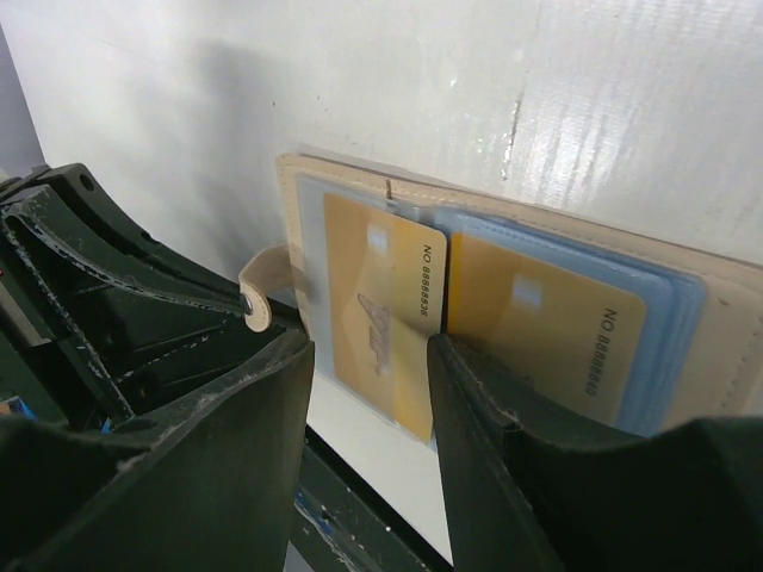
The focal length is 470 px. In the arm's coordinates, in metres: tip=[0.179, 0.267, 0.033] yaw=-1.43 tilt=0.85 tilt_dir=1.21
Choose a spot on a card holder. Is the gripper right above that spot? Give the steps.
Card holder: pixel (719, 380)
Spot straight below the gripper: (407, 320)
Gap right in the image ≈ 0.085 m
Gap up in the image ≈ 0.022 m, ignoring height (the point only appears below the landing spot because of the viewpoint)
Image right, in the arm's axes = (cos(yaw), sin(yaw)) = (cos(-1.43), sin(-1.43)) = (0.140, -0.990)
Image up, in the arm's axes = (-sin(yaw), cos(yaw)) = (0.990, 0.140)
Move = gap right × image right + gap up × image up = 0.085 × (0.140, -0.990) + 0.022 × (0.990, 0.140) = (0.034, -0.081) m
Goal = tip + move = (0.179, 0.267) + (0.034, -0.081) = (0.213, 0.186) m
Distance to move = √(0.034² + (-0.081)²) = 0.088 m
Lined up (within 0.02 m)? 0.088 ≥ 0.02, so no
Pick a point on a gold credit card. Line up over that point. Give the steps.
Gold credit card: pixel (385, 256)
Spot straight below the gripper: (407, 320)
Gap right in the image ≈ -0.011 m
Gap up in the image ≈ 0.021 m
Image right, in the arm's axes = (cos(yaw), sin(yaw)) = (cos(-1.43), sin(-1.43)) = (0.140, -0.990)
Image up, in the arm's axes = (-sin(yaw), cos(yaw)) = (0.990, 0.140)
Move = gap right × image right + gap up × image up = -0.011 × (0.140, -0.990) + 0.021 × (0.990, 0.140) = (0.019, 0.014) m
Goal = tip + move = (0.179, 0.267) + (0.019, 0.014) = (0.198, 0.281) m
Distance to move = √(0.019² + 0.014²) = 0.024 m
Lined up already (within 0.02 m)? 0.024 ≥ 0.02, so no
